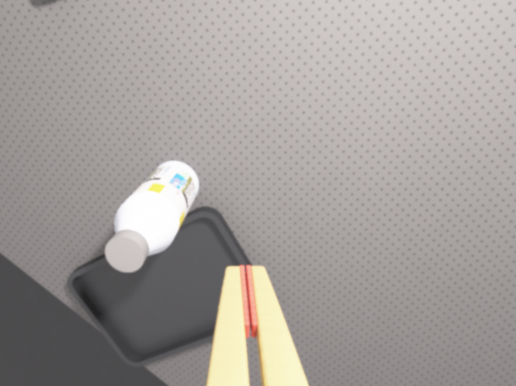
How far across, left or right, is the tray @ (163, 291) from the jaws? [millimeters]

Should be 75 mm to the left.

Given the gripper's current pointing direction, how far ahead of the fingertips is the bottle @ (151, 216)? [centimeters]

Around 14.5 cm forward.

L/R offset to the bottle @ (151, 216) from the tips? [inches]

Estimate: 2.4 in to the left.

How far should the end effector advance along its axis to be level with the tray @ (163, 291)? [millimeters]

About 238 mm along the axis.

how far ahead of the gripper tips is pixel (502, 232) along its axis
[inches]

Around 8.2 in forward.

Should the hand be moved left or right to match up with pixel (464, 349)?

Right, judging by the image.

